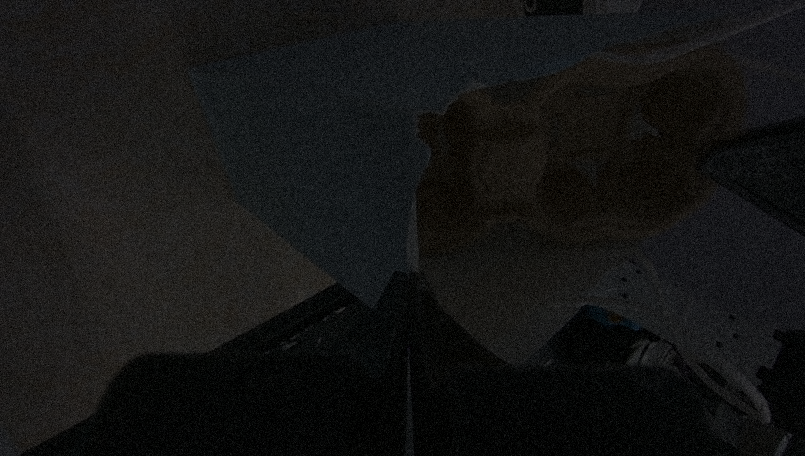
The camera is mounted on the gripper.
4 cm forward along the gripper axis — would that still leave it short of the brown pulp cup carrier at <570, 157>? yes
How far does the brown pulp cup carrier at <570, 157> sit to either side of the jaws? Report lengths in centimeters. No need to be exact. right by 9 cm
